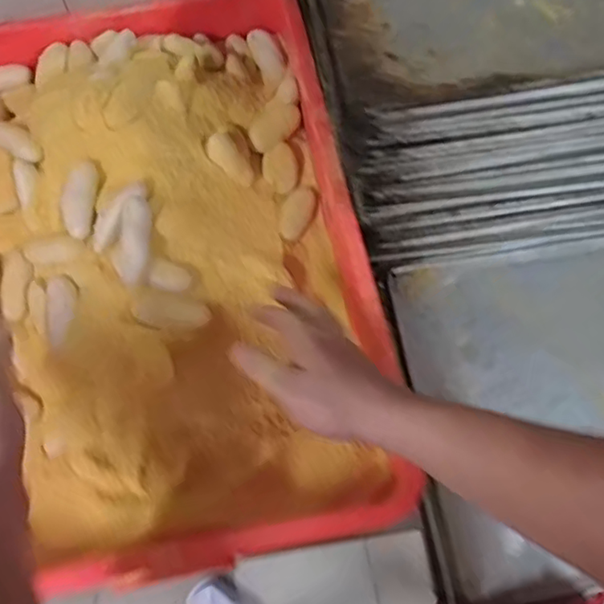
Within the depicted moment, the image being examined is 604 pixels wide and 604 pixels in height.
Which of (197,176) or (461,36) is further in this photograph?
(197,176)

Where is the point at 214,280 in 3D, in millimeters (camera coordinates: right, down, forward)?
(-86, -21, 583)

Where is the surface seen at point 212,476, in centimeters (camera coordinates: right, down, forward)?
(-7.8, 15.2, 51.1)

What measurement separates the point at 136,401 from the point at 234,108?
0.35m

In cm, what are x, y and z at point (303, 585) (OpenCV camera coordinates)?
(0.3, 61.4, 127.3)

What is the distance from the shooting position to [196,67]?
654 mm

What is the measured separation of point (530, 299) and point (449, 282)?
8.8 cm

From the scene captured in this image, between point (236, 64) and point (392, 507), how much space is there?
0.53m

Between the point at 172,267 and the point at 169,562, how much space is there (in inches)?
10.06

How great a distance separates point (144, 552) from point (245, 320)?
0.23 m

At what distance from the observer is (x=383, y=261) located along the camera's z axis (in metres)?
0.64

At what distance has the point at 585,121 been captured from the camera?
0.48 metres

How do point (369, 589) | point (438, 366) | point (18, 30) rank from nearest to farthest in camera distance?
point (438, 366)
point (18, 30)
point (369, 589)

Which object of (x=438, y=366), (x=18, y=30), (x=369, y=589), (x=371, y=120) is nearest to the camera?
(x=371, y=120)

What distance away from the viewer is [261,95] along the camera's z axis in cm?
69.0

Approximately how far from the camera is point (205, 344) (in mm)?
548

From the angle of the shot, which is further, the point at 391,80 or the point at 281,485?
the point at 281,485

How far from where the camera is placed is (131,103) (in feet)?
1.96

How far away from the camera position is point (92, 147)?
59.6 cm

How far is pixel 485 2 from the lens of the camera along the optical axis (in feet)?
1.57

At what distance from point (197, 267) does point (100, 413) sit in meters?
0.16

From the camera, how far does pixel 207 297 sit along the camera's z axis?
57.9 centimetres

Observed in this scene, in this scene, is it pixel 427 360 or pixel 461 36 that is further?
pixel 427 360
